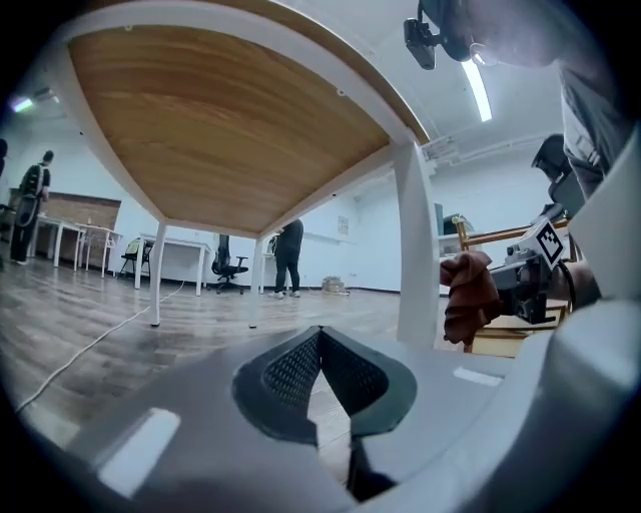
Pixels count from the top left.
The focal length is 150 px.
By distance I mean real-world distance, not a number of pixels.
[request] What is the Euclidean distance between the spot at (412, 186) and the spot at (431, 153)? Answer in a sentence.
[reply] Measured point to point, the spot at (412, 186) and the spot at (431, 153) are 3.85 m apart.
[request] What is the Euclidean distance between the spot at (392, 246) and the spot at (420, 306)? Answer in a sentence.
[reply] Measured point to point, the spot at (392, 246) and the spot at (420, 306) are 4.04 m apart.
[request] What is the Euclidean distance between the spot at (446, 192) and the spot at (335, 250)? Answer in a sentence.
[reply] Measured point to point, the spot at (446, 192) and the spot at (335, 250) are 3.19 m apart.
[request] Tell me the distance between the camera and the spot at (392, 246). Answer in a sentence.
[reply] The spot at (392, 246) sits 3.81 m from the camera.
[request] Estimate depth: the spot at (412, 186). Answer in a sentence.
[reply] The estimated depth of the spot at (412, 186) from the camera is 0.22 m.
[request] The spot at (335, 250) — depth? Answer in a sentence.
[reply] The camera sees the spot at (335, 250) at a depth of 4.31 m.
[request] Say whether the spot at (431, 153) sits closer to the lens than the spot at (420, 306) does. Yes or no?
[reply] no
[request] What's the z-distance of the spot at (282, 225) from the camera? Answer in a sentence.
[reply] The spot at (282, 225) appears at a camera distance of 0.77 m.
